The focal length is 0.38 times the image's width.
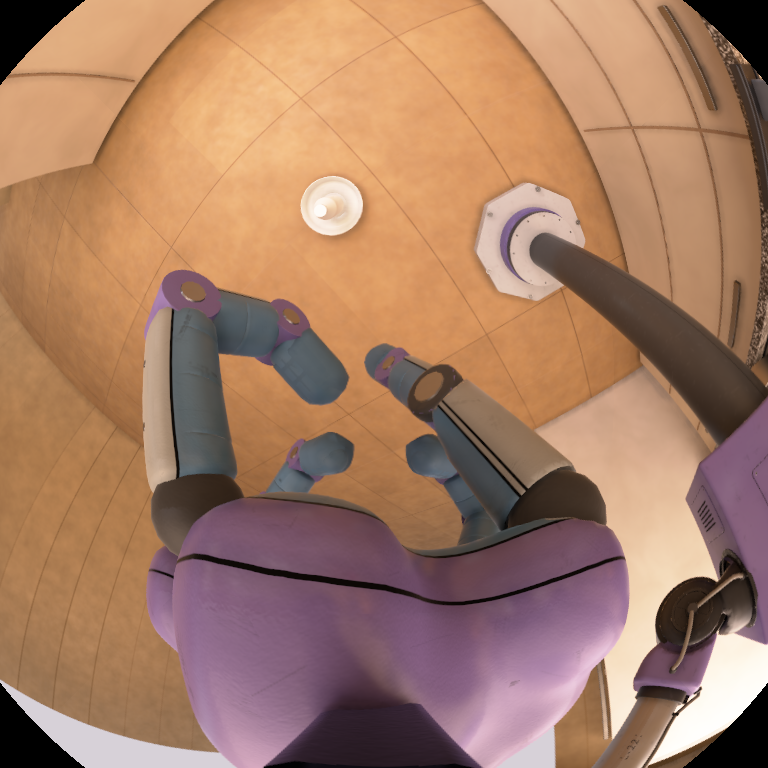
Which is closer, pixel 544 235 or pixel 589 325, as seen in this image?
pixel 544 235

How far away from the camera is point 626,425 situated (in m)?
1.34

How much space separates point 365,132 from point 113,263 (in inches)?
58.54

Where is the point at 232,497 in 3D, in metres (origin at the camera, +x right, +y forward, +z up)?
(-0.031, 0.052, -0.024)

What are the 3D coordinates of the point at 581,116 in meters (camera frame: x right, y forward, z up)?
(0.771, 0.606, 1.044)

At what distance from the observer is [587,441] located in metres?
1.48

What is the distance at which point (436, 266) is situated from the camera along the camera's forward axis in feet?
3.83

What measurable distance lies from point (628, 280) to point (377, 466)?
73.61 inches

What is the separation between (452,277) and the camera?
1195 millimetres

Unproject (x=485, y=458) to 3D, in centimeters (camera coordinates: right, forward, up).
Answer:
(2.5, 6.7, -1.8)

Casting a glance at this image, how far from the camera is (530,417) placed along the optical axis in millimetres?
1738

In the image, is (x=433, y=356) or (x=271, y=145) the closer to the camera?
(x=271, y=145)

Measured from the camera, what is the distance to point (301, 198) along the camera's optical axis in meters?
0.98

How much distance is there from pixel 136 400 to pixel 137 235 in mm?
1309

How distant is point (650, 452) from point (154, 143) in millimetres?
2969

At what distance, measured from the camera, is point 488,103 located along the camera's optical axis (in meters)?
0.70

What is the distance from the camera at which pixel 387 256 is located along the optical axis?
114.3 cm

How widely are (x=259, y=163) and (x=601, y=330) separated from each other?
1.87 meters

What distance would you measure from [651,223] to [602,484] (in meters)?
1.34

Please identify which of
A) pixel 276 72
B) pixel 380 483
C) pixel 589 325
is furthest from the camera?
pixel 380 483

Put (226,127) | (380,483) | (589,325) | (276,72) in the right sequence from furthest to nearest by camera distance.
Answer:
(380,483)
(589,325)
(226,127)
(276,72)

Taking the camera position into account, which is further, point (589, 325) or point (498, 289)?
point (589, 325)

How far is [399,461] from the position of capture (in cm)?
200.8
